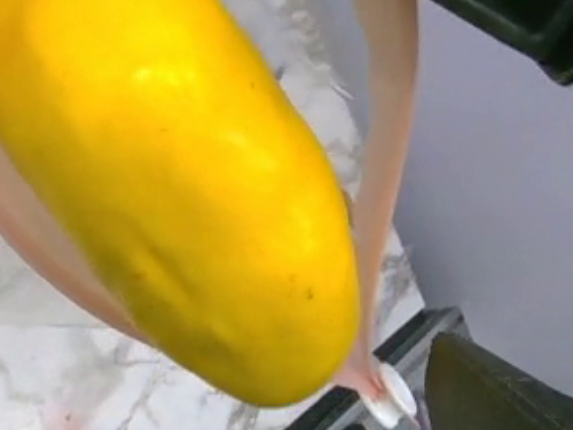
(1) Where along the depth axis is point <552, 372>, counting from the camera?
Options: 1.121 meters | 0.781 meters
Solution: 0.781 meters
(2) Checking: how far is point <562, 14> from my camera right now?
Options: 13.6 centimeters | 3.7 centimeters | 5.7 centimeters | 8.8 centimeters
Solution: 13.6 centimeters
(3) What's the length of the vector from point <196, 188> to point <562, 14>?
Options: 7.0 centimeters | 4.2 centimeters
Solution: 7.0 centimeters
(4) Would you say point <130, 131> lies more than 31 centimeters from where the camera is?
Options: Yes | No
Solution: No
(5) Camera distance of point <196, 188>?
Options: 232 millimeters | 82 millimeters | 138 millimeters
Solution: 138 millimeters
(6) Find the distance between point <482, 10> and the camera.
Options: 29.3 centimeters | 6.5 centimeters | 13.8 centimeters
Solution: 13.8 centimeters
